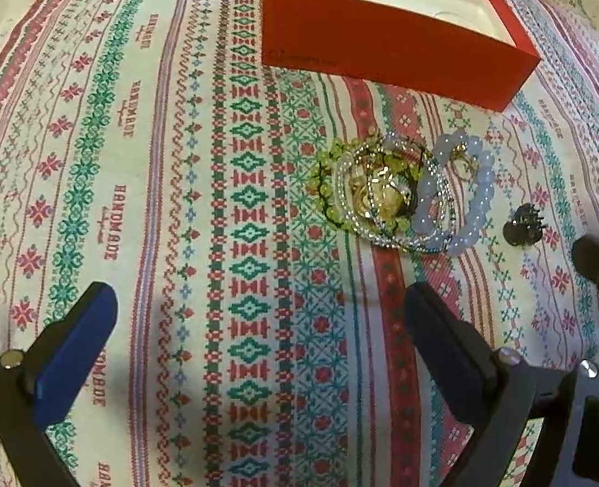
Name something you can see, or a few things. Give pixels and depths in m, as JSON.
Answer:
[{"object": "patterned cloth", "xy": [162, 174], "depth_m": 0.156}]

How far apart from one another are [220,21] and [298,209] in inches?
5.85

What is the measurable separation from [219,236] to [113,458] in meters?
0.117

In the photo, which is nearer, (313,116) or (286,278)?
(286,278)

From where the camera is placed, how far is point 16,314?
0.125 meters

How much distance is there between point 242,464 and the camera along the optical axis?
0.118 m

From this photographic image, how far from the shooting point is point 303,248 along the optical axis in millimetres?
153

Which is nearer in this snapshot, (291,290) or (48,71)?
(291,290)

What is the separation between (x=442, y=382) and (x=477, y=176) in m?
0.136

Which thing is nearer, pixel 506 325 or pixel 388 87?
pixel 506 325

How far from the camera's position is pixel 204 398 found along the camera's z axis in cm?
12.5

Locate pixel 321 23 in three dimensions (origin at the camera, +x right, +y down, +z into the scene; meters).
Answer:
(0.015, -0.115, 0.153)

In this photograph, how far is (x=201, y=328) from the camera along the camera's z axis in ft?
0.443

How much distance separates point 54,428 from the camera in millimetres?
112

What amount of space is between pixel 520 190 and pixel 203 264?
0.628 ft

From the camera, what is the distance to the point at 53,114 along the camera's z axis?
15.9 centimetres

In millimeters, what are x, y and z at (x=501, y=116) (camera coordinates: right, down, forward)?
(145, -81, 195)

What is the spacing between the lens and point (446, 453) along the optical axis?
12.9 cm
